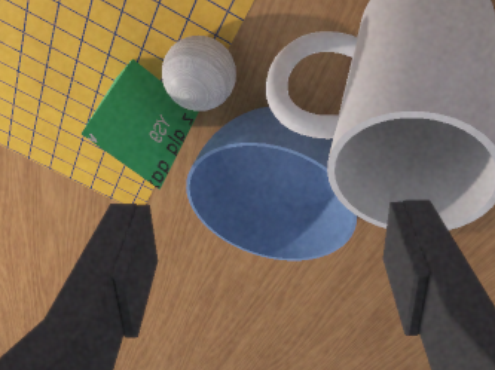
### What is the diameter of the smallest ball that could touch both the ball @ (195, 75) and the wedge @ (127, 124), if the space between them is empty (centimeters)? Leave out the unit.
2.3

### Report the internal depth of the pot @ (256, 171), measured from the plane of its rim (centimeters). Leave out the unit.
4.2

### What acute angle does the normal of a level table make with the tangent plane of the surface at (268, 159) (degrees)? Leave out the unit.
90

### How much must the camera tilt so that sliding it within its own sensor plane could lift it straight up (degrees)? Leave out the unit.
40

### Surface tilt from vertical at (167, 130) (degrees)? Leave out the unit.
0

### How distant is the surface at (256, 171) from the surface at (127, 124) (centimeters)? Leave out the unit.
10.2

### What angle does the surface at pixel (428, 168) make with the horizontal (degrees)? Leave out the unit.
90

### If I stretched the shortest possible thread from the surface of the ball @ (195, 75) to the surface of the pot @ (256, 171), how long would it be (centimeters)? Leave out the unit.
1.5

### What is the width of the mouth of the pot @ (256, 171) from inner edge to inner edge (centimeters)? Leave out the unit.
10.6

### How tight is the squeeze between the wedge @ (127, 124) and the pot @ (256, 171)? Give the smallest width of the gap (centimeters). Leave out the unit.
1.1

